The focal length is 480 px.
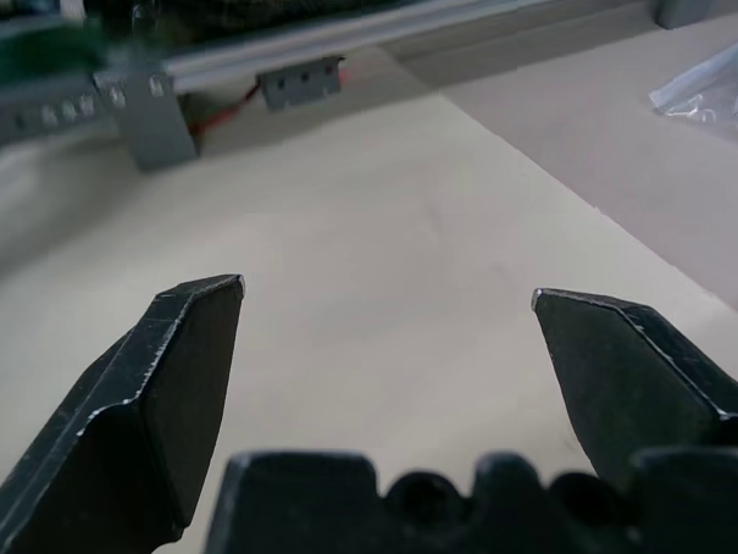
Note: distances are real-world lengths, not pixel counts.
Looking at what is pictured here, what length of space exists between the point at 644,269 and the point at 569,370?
0.183 m

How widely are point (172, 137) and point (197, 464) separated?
0.275 meters

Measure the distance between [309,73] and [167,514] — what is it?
327 mm

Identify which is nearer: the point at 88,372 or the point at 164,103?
the point at 88,372

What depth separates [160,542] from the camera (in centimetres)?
6.8

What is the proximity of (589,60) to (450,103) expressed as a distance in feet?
0.421

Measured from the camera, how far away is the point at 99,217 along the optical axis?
29.5 cm

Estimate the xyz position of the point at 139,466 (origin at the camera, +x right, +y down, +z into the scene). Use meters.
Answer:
(-0.029, 0.024, 0.060)

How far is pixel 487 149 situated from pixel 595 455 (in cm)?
26.4

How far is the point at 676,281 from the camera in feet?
0.783

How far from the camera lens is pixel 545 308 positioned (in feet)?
0.336

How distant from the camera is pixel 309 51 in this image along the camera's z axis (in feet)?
0.987

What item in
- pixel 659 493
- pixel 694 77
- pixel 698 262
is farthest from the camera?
pixel 694 77

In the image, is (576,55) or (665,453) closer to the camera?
(665,453)

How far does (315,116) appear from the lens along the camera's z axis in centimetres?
35.0

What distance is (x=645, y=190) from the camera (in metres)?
0.285

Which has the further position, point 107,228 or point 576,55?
point 576,55

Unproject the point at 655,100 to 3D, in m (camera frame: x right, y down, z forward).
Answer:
(0.198, -0.122, 0.338)

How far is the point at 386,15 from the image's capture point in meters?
0.309

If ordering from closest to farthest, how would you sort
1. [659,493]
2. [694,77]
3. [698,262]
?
[659,493], [698,262], [694,77]

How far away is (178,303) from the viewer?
0.074 m

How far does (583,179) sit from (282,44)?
20.0cm

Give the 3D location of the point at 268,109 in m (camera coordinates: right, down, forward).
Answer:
(-0.073, -0.124, 0.354)
